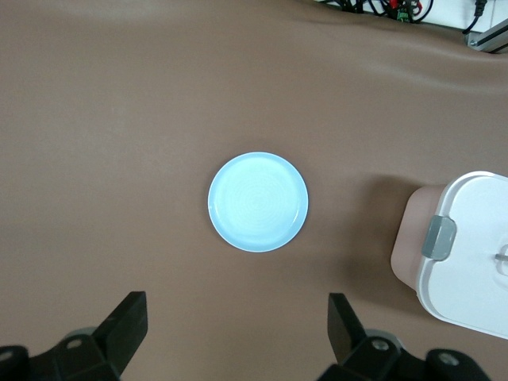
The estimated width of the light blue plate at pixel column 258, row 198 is 7.3 inches.
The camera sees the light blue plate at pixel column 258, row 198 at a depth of 22.9 inches.
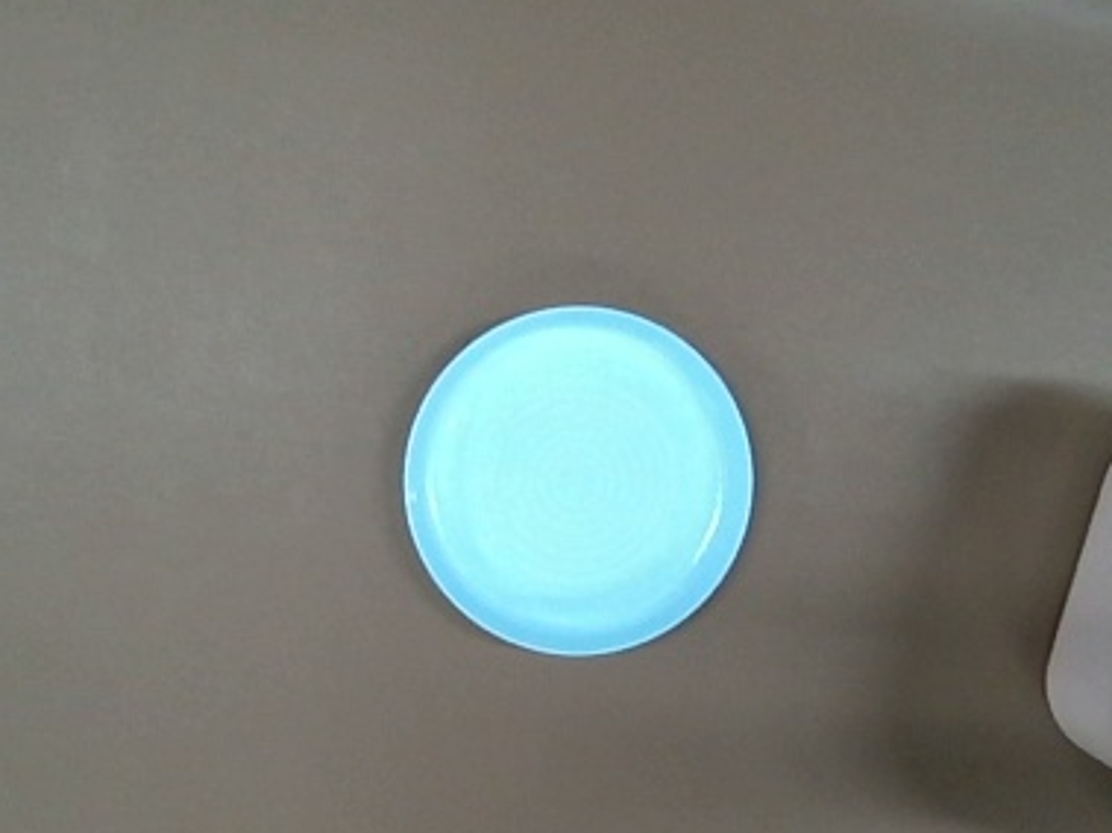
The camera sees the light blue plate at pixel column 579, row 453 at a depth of 24.3 inches.
